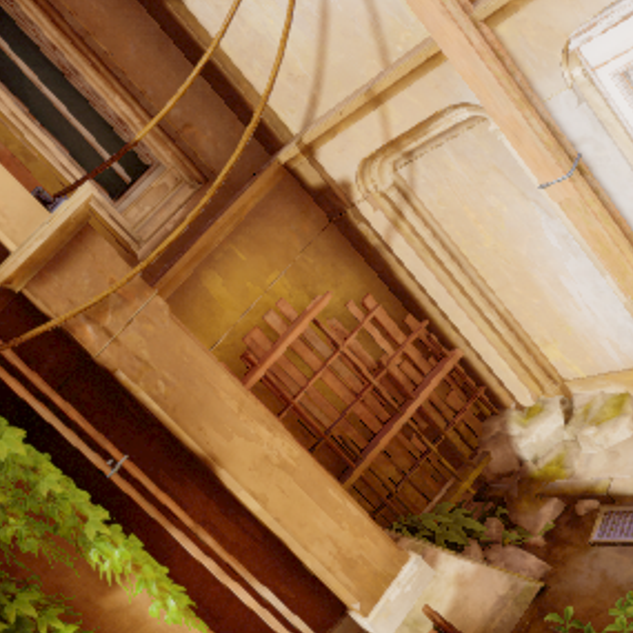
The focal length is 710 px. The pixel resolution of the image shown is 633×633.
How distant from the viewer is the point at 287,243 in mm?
7811

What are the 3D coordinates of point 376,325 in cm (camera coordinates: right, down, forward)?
(61, 13, 830)

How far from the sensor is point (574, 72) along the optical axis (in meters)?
6.18

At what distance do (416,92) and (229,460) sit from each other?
366cm

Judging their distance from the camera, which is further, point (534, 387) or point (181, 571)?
point (534, 387)

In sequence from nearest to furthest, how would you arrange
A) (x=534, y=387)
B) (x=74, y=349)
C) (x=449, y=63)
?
(x=74, y=349) < (x=449, y=63) < (x=534, y=387)

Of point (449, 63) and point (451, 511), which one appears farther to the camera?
point (451, 511)

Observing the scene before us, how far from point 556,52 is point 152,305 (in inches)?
144

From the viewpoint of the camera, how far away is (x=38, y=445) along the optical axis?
5076 mm

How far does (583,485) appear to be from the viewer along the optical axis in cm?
792

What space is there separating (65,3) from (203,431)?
181 inches

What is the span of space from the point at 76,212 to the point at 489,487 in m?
6.03

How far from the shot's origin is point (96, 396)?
5.33m

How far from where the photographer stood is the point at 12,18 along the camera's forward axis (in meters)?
7.17

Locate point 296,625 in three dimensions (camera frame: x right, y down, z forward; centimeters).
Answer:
(-18, 255, 574)

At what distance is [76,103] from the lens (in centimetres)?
747

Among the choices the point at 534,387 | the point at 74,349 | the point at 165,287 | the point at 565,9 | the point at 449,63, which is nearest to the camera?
the point at 74,349

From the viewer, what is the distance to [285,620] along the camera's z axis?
6.03 meters

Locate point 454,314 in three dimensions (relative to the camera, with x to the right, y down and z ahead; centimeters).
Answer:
(147, 1, 838)

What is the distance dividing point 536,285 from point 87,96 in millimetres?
5170

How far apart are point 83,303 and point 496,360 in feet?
17.1

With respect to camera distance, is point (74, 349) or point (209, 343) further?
point (209, 343)

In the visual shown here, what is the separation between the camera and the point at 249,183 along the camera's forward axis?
757cm
